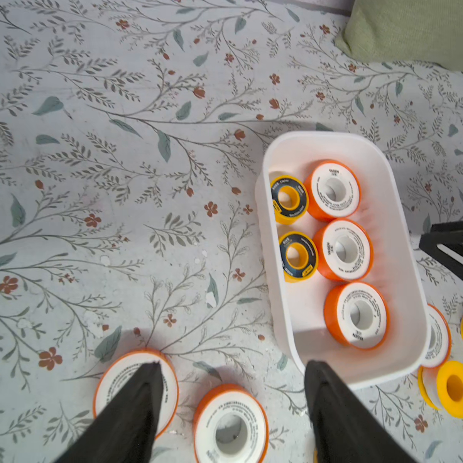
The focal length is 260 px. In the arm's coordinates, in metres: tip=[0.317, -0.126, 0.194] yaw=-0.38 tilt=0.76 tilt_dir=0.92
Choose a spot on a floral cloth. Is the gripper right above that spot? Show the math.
Floral cloth: pixel (85, 124)
Going straight down, the gripper lands at: (196, 329)
Offset right in the picture ~ -0.131 m
Offset up in the picture ~ 0.206 m
Picture right, in the arm's axes = (cos(yaw), sin(yaw)) = (cos(-0.38), sin(-0.38)) = (0.929, -0.371)
Picture up, in the arm's axes = (-sin(yaw), cos(yaw)) = (0.371, 0.929)
Move = offset right * picture right + offset up * picture up = -0.131 * (0.929, -0.371) + 0.206 * (0.371, 0.929) = (-0.045, 0.240) m
New position = tip + move = (0.317, -0.126) + (-0.045, 0.240) = (0.272, 0.114) m
Distance to move = sqrt((-0.045)**2 + 0.240**2) = 0.244 m
Lined up (within 0.02 m)? 0.244 >= 0.02, so no
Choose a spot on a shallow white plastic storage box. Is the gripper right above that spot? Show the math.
Shallow white plastic storage box: pixel (298, 150)
Going straight down, the gripper lands at: (196, 329)
Offset right in the picture ~ 0.108 m
Offset up in the picture ~ 0.187 m
Picture right, in the arm's axes = (cos(yaw), sin(yaw)) = (cos(-0.38), sin(-0.38)) = (0.929, -0.371)
Picture up, in the arm's axes = (-sin(yaw), cos(yaw)) = (0.371, 0.929)
Move = offset right * picture right + offset up * picture up = 0.108 * (0.929, -0.371) + 0.187 * (0.371, 0.929) = (0.170, 0.134) m
New position = tip + move = (0.317, -0.126) + (0.170, 0.134) = (0.487, 0.008) m
Distance to move = sqrt(0.170**2 + 0.134**2) = 0.216 m
Lined up (within 0.02 m)? 0.216 >= 0.02, so no
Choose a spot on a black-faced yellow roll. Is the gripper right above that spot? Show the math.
Black-faced yellow roll: pixel (288, 188)
Going straight down, the gripper lands at: (196, 329)
Offset right in the picture ~ 0.105 m
Offset up in the picture ~ 0.152 m
Picture right, in the arm's axes = (cos(yaw), sin(yaw)) = (cos(-0.38), sin(-0.38)) = (0.929, -0.371)
Picture up, in the arm's axes = (-sin(yaw), cos(yaw)) = (0.371, 0.929)
Move = offset right * picture right + offset up * picture up = 0.105 * (0.929, -0.371) + 0.152 * (0.371, 0.929) = (0.154, 0.102) m
New position = tip + move = (0.317, -0.126) + (0.154, 0.102) = (0.471, -0.024) m
Distance to move = sqrt(0.154**2 + 0.102**2) = 0.185 m
Lined up (within 0.02 m)? 0.185 >= 0.02, so no
